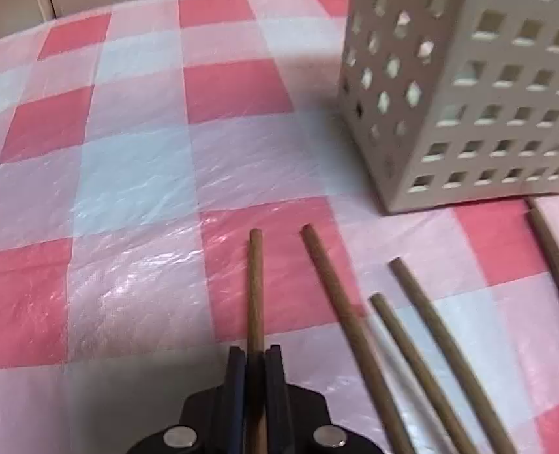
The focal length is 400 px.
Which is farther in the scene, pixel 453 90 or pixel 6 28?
pixel 6 28

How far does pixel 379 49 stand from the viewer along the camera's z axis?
5.69 inches

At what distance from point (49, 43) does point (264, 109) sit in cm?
20.2

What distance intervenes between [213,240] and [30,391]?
9.5 centimetres

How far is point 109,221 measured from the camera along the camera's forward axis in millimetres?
164

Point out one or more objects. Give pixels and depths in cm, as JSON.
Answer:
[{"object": "cream perforated basket", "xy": [484, 59], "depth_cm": 10.5}, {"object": "brown wooden chopstick", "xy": [254, 289], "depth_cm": 14.6}]

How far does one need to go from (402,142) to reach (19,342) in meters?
0.167

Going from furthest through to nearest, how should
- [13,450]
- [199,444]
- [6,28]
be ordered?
[6,28]
[13,450]
[199,444]

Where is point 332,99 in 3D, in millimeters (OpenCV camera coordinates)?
(30, -71, 218)

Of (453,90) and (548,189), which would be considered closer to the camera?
(453,90)

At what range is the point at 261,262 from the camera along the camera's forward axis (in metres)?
0.155

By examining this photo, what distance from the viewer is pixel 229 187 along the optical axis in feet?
0.580

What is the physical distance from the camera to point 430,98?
4.65 inches

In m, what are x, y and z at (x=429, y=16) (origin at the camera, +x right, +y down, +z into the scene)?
(0.046, -0.065, 0.105)

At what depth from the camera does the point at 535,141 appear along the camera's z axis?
0.145 meters

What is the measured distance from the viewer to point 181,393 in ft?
0.410

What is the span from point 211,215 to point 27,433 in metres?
0.115

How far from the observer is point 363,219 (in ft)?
0.559
